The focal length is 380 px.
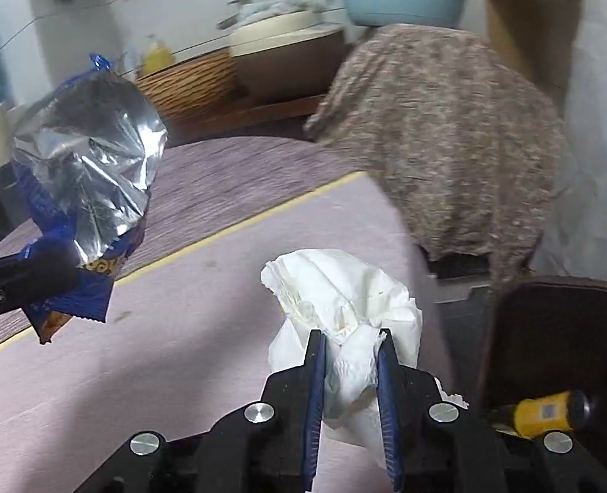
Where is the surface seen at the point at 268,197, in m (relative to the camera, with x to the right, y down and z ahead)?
(-0.038, -0.052, 0.405)

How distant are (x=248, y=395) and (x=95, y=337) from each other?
0.168 m

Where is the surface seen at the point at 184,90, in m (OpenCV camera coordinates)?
(-0.303, -0.382, 0.844)

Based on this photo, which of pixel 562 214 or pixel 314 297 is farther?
pixel 562 214

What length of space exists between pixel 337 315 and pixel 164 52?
4.415ft

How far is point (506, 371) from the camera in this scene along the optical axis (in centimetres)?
51.0

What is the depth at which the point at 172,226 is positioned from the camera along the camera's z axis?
41.3cm

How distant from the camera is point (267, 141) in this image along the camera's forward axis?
55.8cm

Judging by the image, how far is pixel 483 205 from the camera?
2.737 feet

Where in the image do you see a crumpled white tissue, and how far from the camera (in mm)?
(349, 304), 126 mm

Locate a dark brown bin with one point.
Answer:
[569,359]

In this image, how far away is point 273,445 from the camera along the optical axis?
0.236 ft

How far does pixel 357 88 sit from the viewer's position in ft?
2.415

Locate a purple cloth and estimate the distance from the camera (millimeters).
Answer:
(104,402), 229 millimeters

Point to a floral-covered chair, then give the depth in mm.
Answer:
[441, 139], 755 mm

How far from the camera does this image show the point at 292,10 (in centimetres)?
72.6

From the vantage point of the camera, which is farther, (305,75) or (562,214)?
(305,75)

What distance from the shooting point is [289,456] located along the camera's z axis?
6.9cm

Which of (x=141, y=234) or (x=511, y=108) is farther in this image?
(x=511, y=108)

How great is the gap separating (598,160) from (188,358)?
596mm

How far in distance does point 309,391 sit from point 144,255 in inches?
13.26
